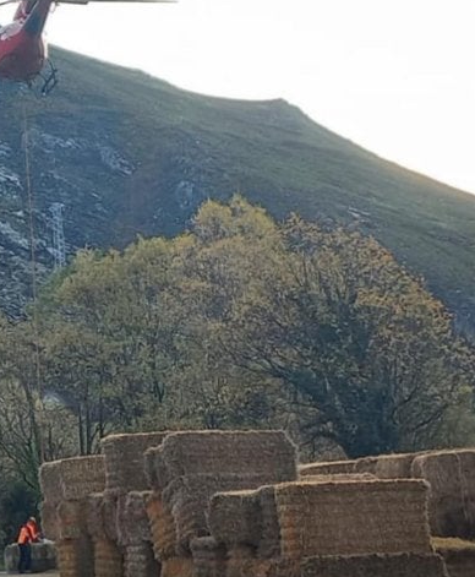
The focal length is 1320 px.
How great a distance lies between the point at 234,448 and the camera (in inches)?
829

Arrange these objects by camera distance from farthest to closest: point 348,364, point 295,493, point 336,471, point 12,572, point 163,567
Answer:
point 348,364, point 12,572, point 336,471, point 163,567, point 295,493

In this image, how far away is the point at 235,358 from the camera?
141ft

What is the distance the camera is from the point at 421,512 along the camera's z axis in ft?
58.0

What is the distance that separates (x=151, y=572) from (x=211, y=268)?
25896 millimetres

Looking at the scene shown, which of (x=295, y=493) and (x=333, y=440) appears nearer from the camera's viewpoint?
(x=295, y=493)

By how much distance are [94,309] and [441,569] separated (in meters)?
31.4

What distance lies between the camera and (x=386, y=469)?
24294 millimetres

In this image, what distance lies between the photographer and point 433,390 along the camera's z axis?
140 ft

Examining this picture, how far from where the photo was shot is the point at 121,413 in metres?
46.3

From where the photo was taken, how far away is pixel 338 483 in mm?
17432

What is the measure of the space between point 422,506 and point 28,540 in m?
18.5

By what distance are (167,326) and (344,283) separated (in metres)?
6.69

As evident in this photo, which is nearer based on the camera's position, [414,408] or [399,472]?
[399,472]

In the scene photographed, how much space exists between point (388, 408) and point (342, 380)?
1.70 metres

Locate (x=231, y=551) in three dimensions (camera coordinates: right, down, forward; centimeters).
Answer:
(-8, 370, 1870)

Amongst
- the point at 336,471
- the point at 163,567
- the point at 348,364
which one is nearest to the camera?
the point at 163,567

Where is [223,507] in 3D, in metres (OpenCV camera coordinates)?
(-0.20, 3.05, 18.50)

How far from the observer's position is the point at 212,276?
47.0 meters

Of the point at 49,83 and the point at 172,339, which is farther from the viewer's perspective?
the point at 49,83

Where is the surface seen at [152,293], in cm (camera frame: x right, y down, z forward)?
(-307, 18, 4769)

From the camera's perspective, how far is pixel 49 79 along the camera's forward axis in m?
52.4

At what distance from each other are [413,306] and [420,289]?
1.80m
